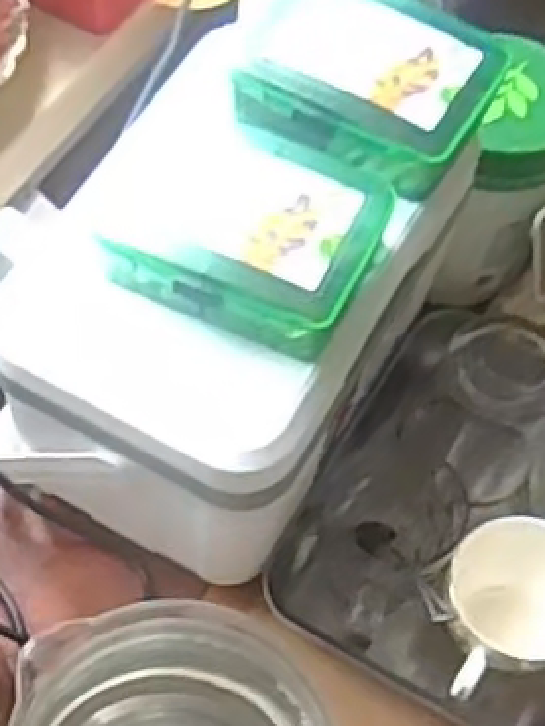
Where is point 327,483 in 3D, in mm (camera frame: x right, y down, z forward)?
(32, 72, 695)

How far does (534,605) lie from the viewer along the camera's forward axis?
675 millimetres

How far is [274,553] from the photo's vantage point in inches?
26.67

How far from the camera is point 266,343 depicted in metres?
0.584

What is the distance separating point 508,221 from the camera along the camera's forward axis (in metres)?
0.782

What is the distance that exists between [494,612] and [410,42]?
0.323 meters

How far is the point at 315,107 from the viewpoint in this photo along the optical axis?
632mm

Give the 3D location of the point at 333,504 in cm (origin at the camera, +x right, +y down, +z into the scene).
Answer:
(3.6, 8.6, 70.3)

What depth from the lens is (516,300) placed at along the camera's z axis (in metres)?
0.818

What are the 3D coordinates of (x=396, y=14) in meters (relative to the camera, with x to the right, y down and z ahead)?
(0.065, -0.187, 0.665)

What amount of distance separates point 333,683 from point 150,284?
0.859ft

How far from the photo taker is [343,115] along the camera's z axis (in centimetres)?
63.0

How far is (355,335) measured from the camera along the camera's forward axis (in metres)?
0.609

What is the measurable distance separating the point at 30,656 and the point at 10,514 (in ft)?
0.856

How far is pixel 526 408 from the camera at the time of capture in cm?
71.4
